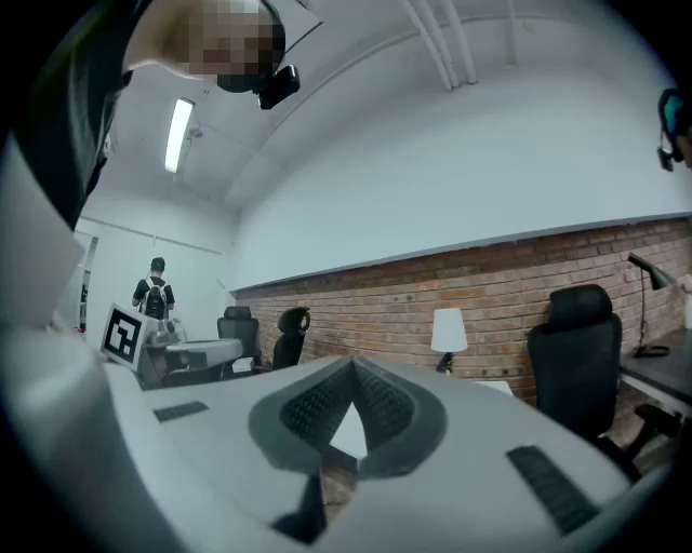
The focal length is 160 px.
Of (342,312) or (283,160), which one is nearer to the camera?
(342,312)

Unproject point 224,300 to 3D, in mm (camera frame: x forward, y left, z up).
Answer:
(2663, 2442, -492)

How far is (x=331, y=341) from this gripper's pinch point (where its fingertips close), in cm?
121.2

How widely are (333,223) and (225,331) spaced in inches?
72.09

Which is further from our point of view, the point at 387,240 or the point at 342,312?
the point at 342,312

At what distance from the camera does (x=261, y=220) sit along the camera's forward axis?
2208 mm

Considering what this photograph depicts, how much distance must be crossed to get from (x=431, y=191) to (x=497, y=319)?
77.5 centimetres

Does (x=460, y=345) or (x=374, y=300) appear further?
(x=374, y=300)

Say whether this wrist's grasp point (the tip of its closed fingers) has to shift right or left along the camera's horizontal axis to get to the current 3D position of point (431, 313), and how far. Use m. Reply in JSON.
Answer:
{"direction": "right", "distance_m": 0.460}

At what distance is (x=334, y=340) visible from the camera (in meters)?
1.199

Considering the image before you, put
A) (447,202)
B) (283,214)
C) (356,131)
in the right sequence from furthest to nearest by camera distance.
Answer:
(283,214)
(356,131)
(447,202)

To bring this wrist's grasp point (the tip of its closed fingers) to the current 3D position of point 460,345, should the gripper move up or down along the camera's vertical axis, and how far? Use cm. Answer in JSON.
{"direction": "down", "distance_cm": 23.6}

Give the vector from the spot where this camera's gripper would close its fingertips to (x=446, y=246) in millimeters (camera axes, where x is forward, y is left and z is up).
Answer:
(643, -486, 197)

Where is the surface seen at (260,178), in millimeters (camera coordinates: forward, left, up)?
(2397, 1596, 1698)

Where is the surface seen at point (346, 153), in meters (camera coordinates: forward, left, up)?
(1.340, 0.043, 1.157)

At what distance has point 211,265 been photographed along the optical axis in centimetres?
256.3

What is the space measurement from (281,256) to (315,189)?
30.11 inches

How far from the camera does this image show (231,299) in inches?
108.38

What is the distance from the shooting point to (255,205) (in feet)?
8.424

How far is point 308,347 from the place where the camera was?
1.353 metres

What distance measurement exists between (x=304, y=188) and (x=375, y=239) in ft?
3.858

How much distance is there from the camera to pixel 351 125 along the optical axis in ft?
4.643

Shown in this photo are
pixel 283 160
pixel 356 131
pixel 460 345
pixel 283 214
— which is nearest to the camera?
pixel 460 345

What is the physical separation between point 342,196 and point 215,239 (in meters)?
3.000

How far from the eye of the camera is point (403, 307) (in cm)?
95.0

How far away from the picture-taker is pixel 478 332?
68.5cm

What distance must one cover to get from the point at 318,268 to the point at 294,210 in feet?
2.798
